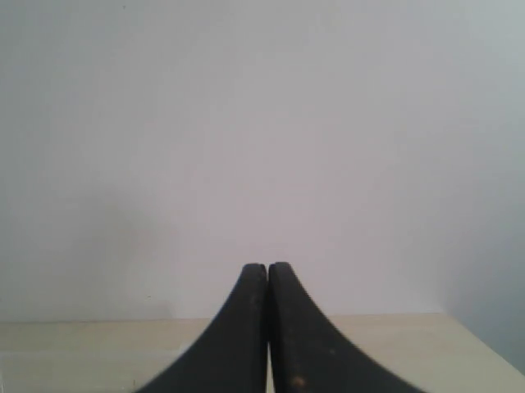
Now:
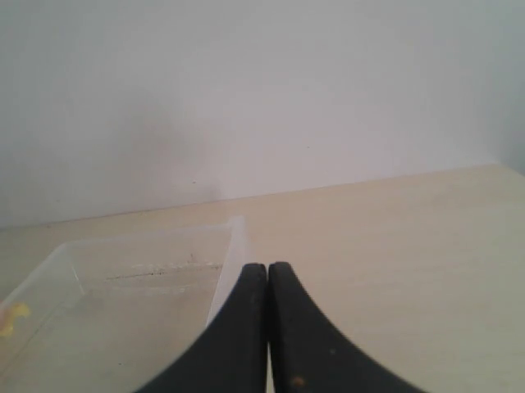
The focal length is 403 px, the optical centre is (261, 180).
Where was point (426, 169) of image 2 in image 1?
[378, 311]
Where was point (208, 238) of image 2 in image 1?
[156, 366]
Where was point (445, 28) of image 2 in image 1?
[396, 187]
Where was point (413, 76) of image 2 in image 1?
[368, 223]
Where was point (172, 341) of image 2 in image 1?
out of view
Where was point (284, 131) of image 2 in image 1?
[247, 257]
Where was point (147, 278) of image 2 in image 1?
out of view
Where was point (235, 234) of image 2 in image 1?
hidden
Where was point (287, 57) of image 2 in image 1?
[259, 191]
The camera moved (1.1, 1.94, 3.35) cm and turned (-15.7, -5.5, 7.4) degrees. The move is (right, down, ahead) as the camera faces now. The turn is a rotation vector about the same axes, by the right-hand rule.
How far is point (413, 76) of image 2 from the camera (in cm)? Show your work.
Match in image 1: (368, 223)
Lens distortion: small
Corrected for the turn = (368, 223) rotated by (15.7, 5.5, -7.4) degrees = (410, 94)
Shift in y = 94 - 76 = 18 px
Pixels from centre = 94 - 180 = -86 px
Depth = (focal length * move down - pixels from centre * move ahead) / shift = (403 * 1.94 - (-86) * 3.35) / 18 = (781.82 - (-288.1)) / 18 = 1069.92 / 18 = 59.4 cm
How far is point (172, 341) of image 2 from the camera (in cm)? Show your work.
Match in image 1: out of view, so can't triangulate
Depth ≈ 40.8 cm
